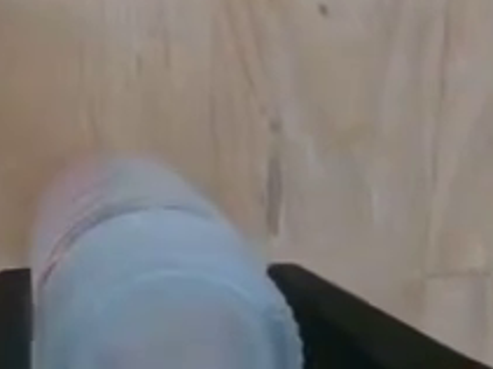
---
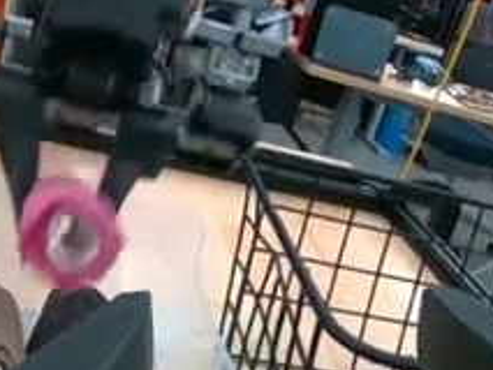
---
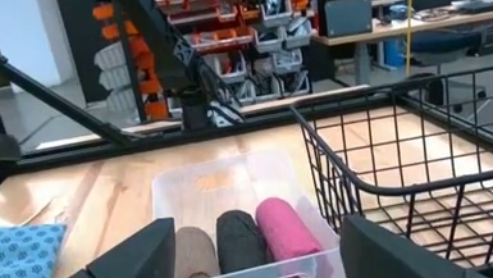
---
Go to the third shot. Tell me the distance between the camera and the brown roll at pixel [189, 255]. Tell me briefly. Looks like 33 cm.
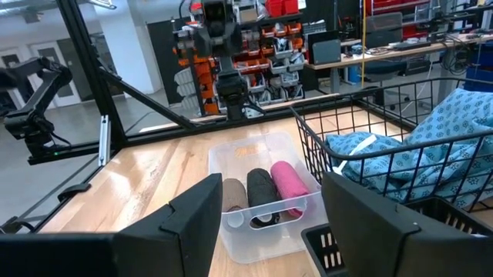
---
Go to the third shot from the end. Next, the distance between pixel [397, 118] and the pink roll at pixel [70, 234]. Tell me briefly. approx 303 cm
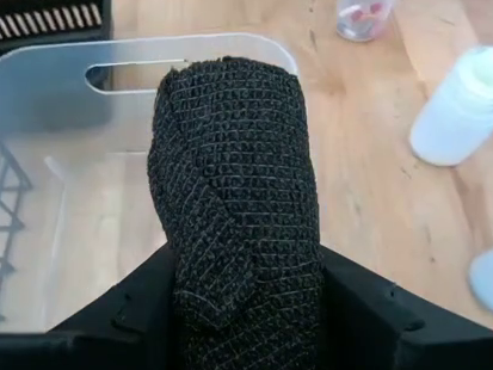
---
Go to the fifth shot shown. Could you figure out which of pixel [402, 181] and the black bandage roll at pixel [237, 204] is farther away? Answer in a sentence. Pixel [402, 181] lies farther out.
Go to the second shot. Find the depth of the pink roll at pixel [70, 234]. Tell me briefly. Looks like 35 cm.
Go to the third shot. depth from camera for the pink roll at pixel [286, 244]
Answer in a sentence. I'd estimate 34 cm.
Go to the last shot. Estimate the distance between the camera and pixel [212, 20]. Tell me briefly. Around 28 cm.
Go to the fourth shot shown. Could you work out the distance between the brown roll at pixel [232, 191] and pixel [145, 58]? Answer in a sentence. It's about 439 cm.
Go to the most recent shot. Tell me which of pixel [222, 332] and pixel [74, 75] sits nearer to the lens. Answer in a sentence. It's pixel [222, 332].
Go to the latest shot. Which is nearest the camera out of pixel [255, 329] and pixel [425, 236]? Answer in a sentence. Pixel [255, 329] is closer to the camera.
